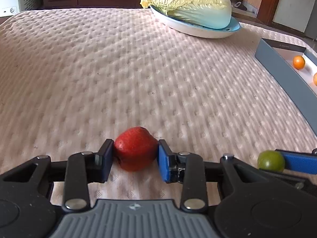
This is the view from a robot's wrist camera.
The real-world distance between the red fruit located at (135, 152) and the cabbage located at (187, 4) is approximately 334 millimetres.
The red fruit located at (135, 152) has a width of 31 millimetres.
